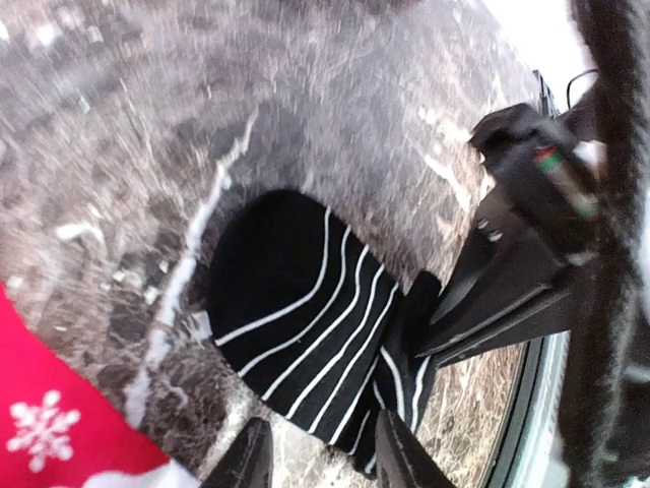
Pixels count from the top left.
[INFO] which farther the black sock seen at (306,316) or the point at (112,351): the black sock seen at (306,316)
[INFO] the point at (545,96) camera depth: 0.497 m
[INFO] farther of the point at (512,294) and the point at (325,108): the point at (325,108)
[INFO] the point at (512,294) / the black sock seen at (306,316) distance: 0.075 m
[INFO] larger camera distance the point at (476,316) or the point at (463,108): the point at (463,108)
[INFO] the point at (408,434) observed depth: 0.073 m
